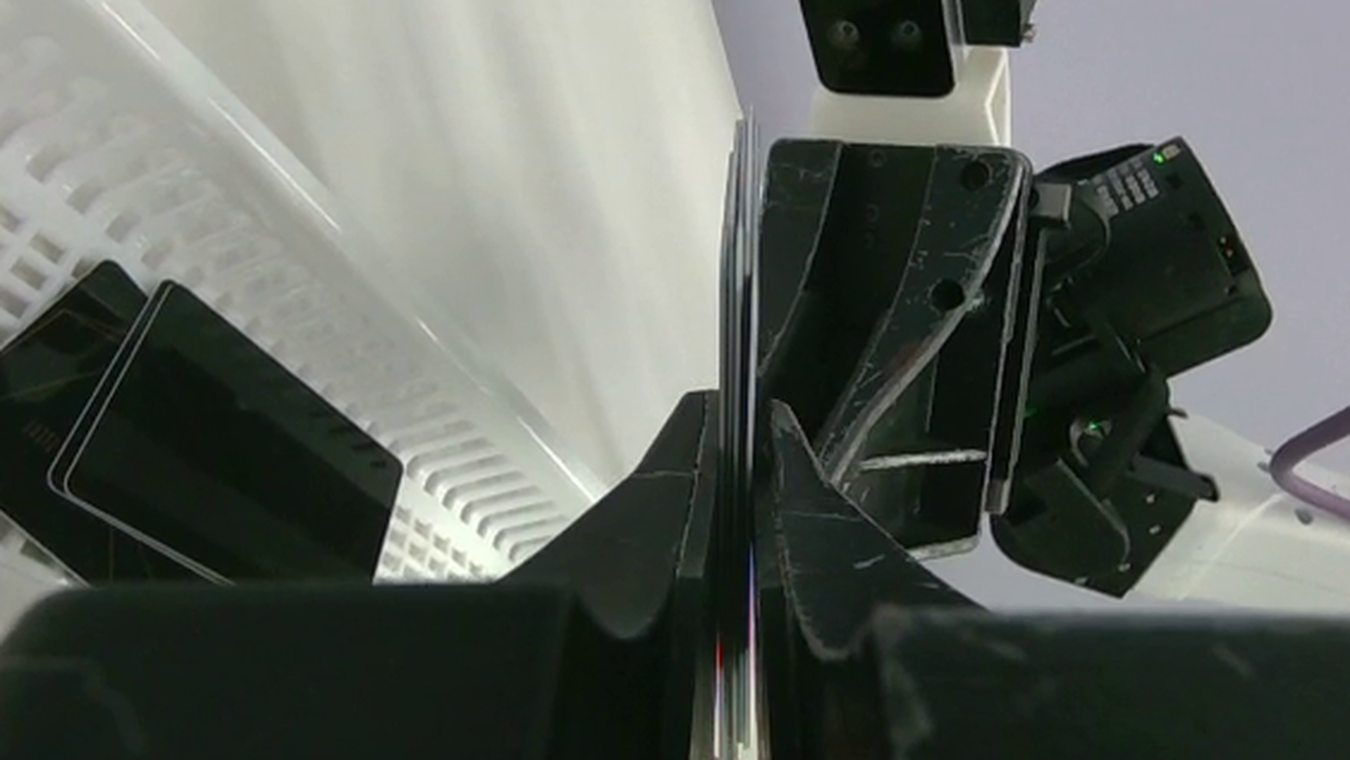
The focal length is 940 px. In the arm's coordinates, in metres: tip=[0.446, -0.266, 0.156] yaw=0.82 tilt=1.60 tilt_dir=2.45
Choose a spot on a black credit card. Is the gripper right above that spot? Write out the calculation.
Black credit card: pixel (15, 407)
Where the gripper would land: (136, 579)
Offset right in the image ≈ -0.041 m
Offset up in the image ≈ 0.014 m
Image right, in the arm's axes = (cos(yaw), sin(yaw)) = (cos(0.82), sin(0.82)) = (0.682, 0.731)
Image up, in the arm's axes = (-sin(yaw), cos(yaw)) = (-0.731, 0.682)
Move = offset right · image right + offset up · image up = -0.041 · (0.682, 0.731) + 0.014 · (-0.731, 0.682) = (-0.038, -0.020) m
Goal = tip + move = (0.446, -0.266) + (-0.038, -0.020) = (0.408, -0.286) m
Length of the move = √((-0.038)² + (-0.020)²) = 0.043 m
Lined up (within 0.02 m)? 0.043 ≥ 0.02, so no
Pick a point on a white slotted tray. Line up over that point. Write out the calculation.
White slotted tray: pixel (101, 146)
Where the gripper would land: (136, 579)
Offset right in the image ≈ -0.059 m
Offset up in the image ≈ 0.066 m
Image right, in the arm's axes = (cos(yaw), sin(yaw)) = (cos(0.82), sin(0.82)) = (0.682, 0.731)
Image up, in the arm's axes = (-sin(yaw), cos(yaw)) = (-0.731, 0.682)
Move = offset right · image right + offset up · image up = -0.059 · (0.682, 0.731) + 0.066 · (-0.731, 0.682) = (-0.088, 0.002) m
Goal = tip + move = (0.446, -0.266) + (-0.088, 0.002) = (0.358, -0.264) m
Length of the move = √((-0.088)² + 0.002²) = 0.088 m
Lined up already (within 0.02 m)? 0.088 ≥ 0.02, so no
